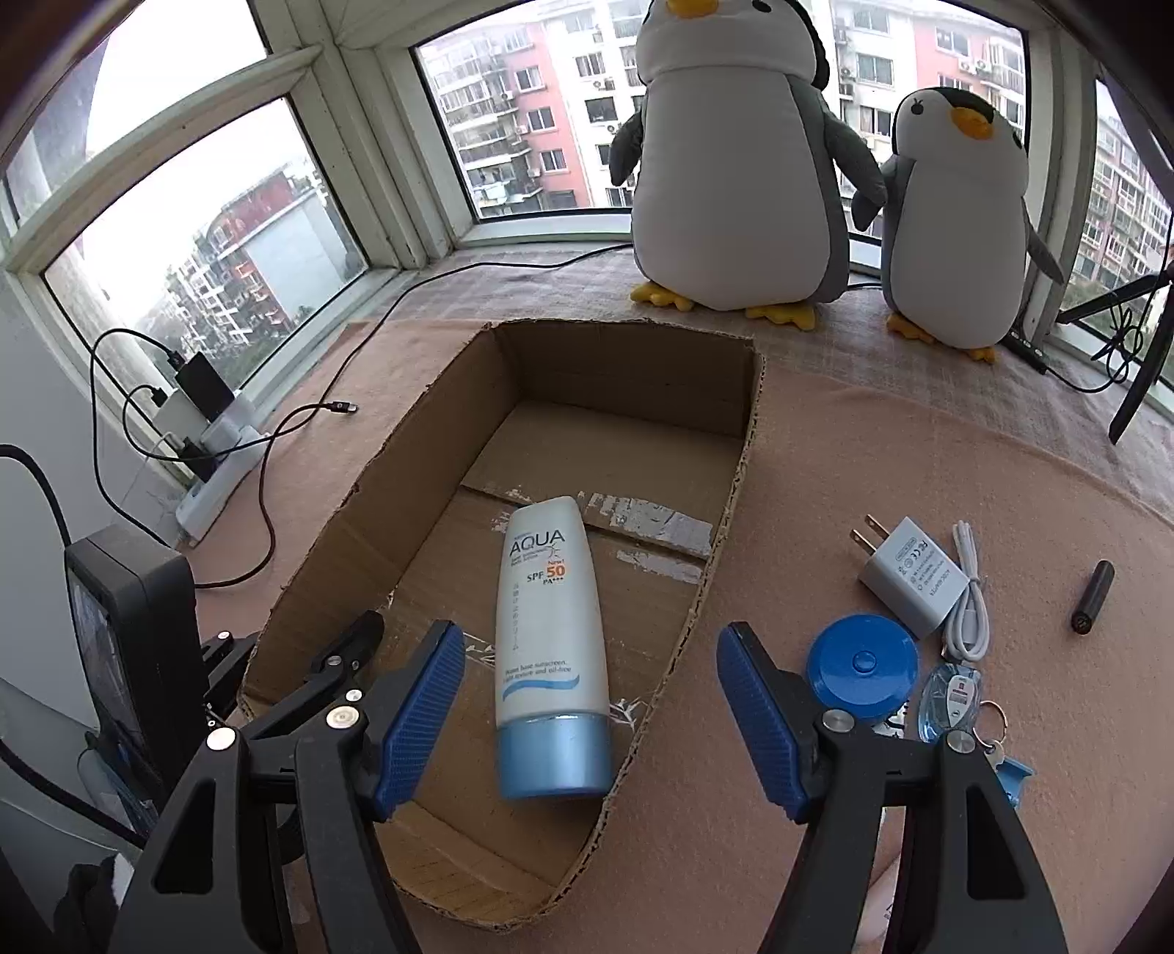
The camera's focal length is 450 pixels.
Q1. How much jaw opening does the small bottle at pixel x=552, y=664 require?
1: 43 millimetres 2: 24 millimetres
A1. 1

